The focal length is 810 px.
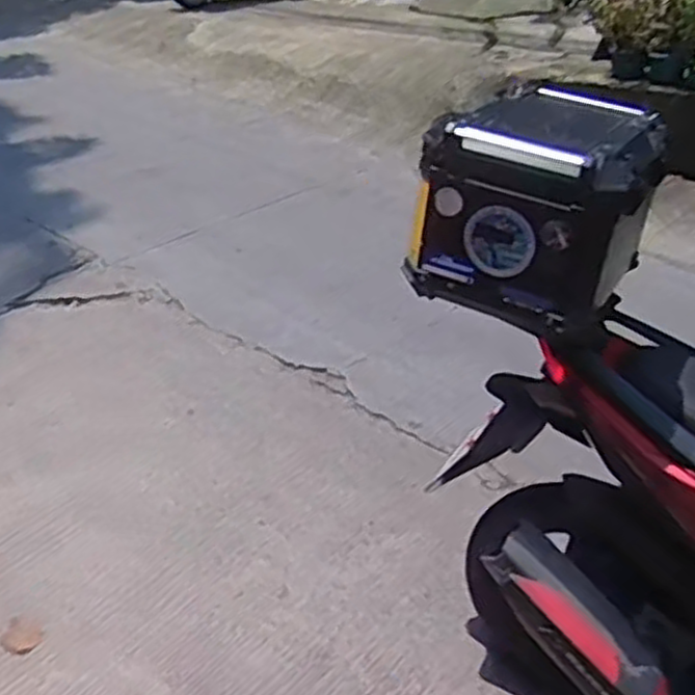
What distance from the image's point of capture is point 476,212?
1.264 metres

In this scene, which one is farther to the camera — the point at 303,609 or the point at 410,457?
the point at 410,457

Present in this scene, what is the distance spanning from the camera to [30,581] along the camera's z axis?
1939 mm

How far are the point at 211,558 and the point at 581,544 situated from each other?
931 millimetres

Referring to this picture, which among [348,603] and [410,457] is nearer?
[348,603]

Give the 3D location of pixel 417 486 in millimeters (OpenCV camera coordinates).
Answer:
(189, 378, 2212)

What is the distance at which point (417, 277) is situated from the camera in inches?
54.85

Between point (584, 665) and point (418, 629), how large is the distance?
0.513m

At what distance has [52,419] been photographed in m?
2.432

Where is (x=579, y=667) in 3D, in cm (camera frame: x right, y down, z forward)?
(41.6, 57.5, 147.8)

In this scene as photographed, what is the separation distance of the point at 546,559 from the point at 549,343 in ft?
1.337

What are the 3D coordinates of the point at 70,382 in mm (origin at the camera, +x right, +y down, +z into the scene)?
(-865, 110, 2524)

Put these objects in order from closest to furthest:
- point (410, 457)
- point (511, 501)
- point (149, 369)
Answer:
point (511, 501) < point (410, 457) < point (149, 369)

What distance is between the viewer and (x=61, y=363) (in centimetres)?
257.5

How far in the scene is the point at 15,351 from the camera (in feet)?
8.682

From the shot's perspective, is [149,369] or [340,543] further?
[149,369]

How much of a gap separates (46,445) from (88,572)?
531 millimetres

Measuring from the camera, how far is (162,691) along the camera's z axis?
176.9 cm

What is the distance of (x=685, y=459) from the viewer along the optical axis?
1.323 metres

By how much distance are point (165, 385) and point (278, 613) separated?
89.2cm

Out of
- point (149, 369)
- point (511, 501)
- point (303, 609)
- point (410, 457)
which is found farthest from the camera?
point (149, 369)

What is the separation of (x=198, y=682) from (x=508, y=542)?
0.768 metres

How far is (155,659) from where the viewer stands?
6.018ft
